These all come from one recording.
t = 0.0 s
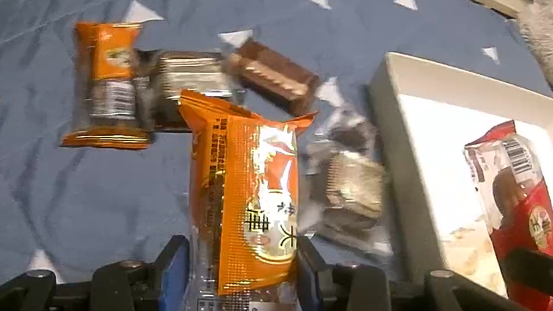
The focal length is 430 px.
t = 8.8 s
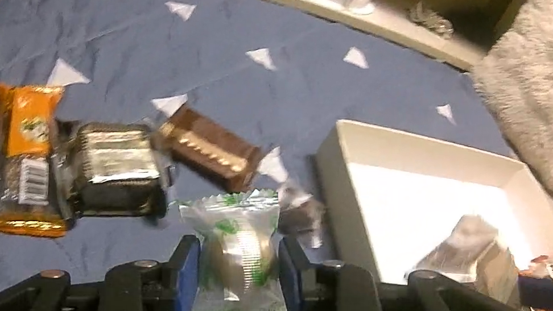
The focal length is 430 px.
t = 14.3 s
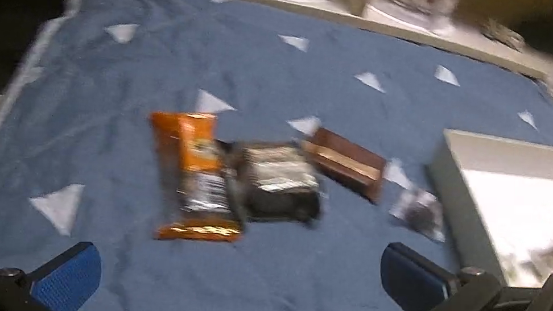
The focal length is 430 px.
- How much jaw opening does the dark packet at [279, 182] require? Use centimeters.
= 6.8
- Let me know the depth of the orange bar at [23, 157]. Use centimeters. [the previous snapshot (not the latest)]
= 25.0
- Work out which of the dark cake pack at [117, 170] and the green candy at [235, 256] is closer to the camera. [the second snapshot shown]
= green candy
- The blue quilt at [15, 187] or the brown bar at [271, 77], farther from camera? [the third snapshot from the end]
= brown bar
